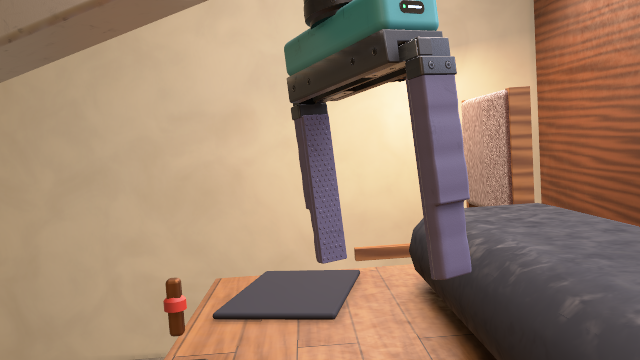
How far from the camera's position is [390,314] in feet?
4.334

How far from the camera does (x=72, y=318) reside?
3112 mm

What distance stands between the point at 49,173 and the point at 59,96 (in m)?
0.438

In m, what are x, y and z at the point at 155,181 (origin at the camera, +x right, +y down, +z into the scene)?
(-0.937, 0.009, 3.078)

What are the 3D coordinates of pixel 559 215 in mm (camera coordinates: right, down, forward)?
(568, 84, 1283)

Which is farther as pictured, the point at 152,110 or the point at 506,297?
the point at 152,110

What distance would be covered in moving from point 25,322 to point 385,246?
6.972ft

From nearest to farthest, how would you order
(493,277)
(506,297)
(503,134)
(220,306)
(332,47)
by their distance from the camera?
(332,47) < (506,297) < (493,277) < (220,306) < (503,134)

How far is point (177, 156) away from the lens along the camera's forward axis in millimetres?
3073

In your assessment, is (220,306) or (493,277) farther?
(220,306)

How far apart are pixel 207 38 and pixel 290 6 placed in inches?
19.69

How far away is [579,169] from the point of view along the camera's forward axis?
2654 mm

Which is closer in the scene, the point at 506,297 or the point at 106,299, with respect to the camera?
the point at 506,297

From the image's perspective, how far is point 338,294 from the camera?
1.461 meters

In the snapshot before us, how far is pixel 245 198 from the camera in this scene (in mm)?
3101

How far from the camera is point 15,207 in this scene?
3061mm

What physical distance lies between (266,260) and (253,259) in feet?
0.247

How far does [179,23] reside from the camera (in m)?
3.026

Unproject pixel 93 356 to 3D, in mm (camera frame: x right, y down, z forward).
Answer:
(-1312, 1022, 3130)

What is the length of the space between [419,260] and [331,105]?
181.8 cm

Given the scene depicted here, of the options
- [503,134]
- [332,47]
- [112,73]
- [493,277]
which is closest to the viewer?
[332,47]

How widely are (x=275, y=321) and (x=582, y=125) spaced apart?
196.7 cm

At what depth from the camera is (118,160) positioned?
10.050ft
